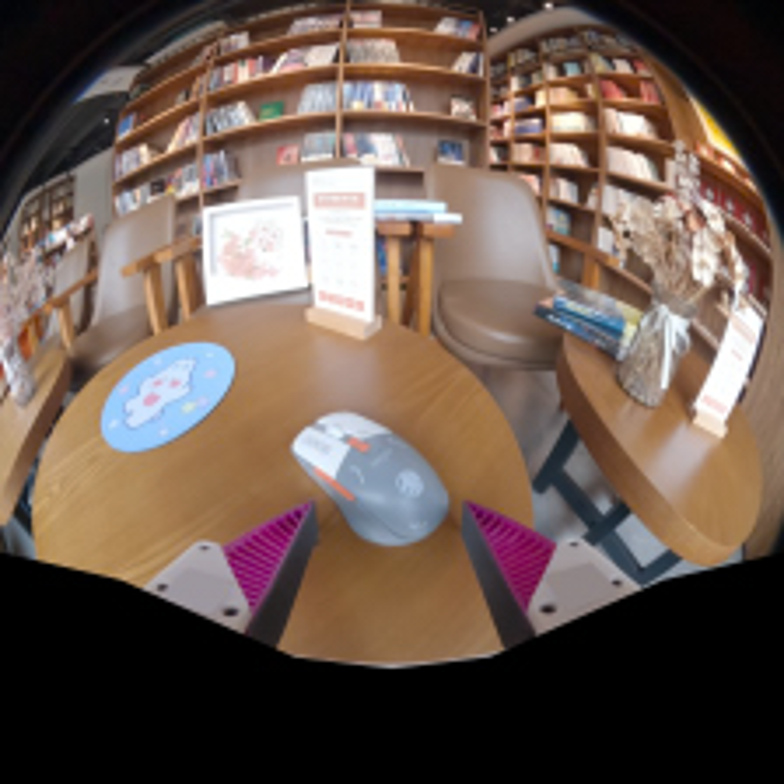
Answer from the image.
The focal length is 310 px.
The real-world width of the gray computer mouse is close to 0.058 m.
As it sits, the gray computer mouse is 0.039 m tall.
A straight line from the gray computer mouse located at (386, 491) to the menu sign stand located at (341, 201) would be 0.312 m long.
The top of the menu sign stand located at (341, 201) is 0.202 m above the table.
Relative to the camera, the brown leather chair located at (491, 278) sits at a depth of 0.932 m.
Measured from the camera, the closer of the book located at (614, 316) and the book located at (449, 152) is the book located at (614, 316).
